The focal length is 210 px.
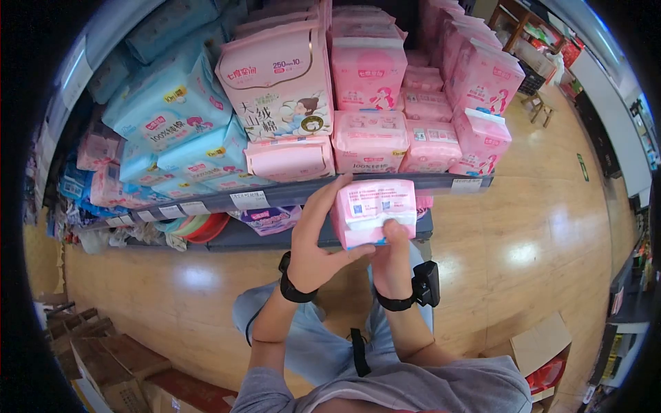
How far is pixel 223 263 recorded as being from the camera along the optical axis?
0.860 m

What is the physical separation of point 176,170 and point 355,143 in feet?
0.777

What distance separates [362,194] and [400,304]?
0.534 ft

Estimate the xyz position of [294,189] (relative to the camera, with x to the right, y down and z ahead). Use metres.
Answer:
(-0.080, -0.045, 0.327)

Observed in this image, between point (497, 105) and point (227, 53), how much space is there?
1.126ft

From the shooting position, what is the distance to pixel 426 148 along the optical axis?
0.857ft

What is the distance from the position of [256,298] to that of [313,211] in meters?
0.322

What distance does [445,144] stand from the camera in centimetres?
26.4

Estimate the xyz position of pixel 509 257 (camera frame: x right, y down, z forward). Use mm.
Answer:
(825, 198, 804)

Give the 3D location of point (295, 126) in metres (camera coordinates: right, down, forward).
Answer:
(-0.051, -0.094, 0.200)

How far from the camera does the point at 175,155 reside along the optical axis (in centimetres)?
17.8

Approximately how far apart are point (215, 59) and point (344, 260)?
24.1 centimetres

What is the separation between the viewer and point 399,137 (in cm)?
25.7

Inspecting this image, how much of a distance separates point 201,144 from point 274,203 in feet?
0.628

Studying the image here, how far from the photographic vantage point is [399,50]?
178 mm

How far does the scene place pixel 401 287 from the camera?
250 millimetres

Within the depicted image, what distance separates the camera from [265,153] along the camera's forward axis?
219mm

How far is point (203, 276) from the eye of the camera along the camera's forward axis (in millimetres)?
842
